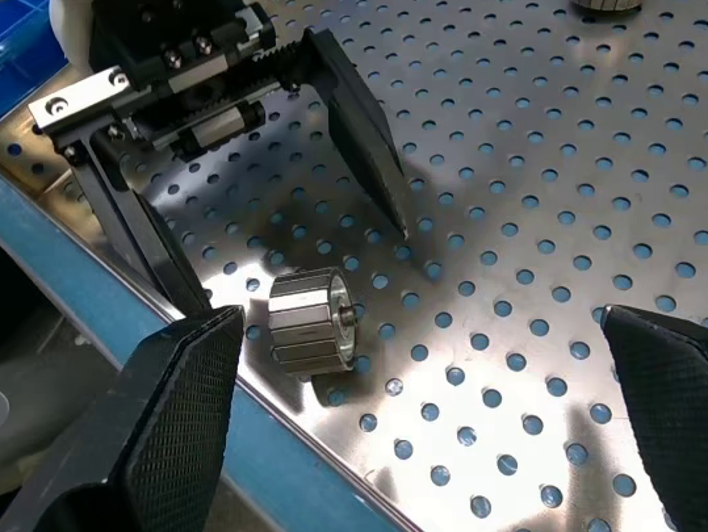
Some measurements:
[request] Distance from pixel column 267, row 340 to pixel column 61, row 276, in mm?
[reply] About 115 millimeters apart.
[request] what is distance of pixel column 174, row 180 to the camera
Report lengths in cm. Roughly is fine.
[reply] Roughly 25 centimeters from the viewpoint.
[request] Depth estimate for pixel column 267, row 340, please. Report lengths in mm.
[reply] 191 millimeters, roughly.
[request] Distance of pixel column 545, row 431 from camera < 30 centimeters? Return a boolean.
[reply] True
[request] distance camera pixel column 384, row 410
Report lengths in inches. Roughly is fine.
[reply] The depth is 7 inches.
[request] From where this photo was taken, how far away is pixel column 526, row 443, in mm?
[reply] About 153 millimeters.
